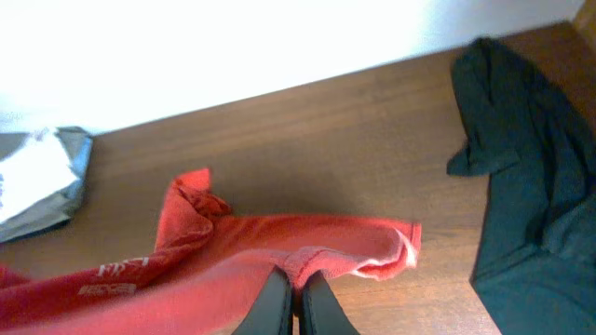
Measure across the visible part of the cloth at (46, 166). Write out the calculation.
Actual size: about 25.8 cm
Edges: (46, 129), (46, 230)
Size in pixels = 230 - 129 = 101 px
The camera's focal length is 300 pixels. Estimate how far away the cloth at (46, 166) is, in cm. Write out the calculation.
Distance = focal length * actual size / size in pixels = 300 * 25.8 / 101 = 76.6 cm
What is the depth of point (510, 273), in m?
0.480
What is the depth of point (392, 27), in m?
0.637
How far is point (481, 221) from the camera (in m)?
0.526
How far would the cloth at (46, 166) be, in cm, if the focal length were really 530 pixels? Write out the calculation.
Distance = focal length * actual size / size in pixels = 530 * 25.8 / 101 = 135.4 cm
